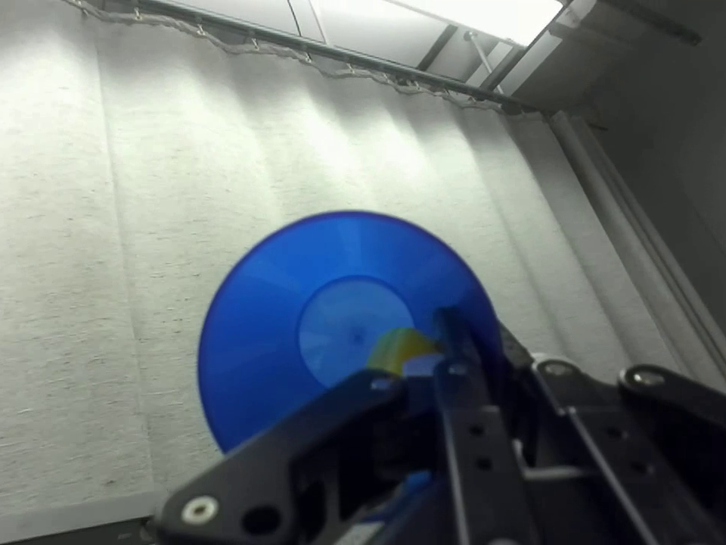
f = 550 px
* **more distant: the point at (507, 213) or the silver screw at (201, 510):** the point at (507, 213)
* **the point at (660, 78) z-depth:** 297 cm
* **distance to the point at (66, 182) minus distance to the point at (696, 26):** -159 cm
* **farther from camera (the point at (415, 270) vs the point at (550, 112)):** the point at (550, 112)
